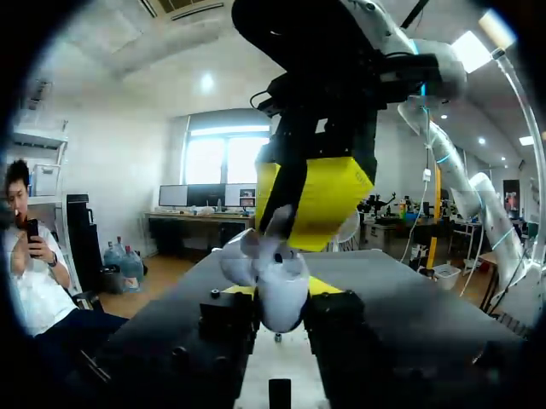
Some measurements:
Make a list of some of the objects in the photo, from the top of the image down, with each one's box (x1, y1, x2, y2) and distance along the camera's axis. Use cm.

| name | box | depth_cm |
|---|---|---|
| computer monitor | [225, 183, 256, 207] | 252.5 |
| computer monitor | [187, 184, 225, 206] | 249.9 |
| computer monitor | [159, 185, 188, 206] | 246.3 |
| computer monitor | [422, 201, 431, 216] | 232.6 |
| wooden desk | [144, 211, 254, 228] | 211.5 |

